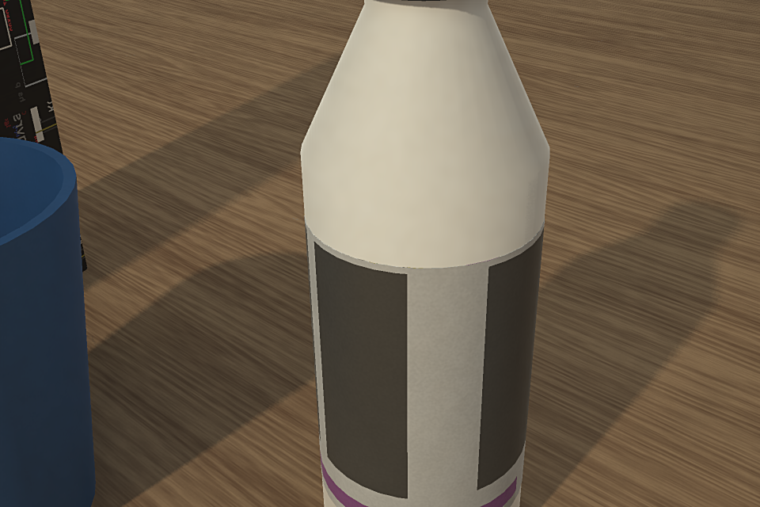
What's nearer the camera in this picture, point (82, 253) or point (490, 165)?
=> point (490, 165)
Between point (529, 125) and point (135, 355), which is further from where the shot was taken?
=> point (135, 355)
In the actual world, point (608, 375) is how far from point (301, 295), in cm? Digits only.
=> 13
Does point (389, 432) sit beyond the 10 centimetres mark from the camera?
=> Yes.
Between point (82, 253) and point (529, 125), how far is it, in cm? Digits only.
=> 25
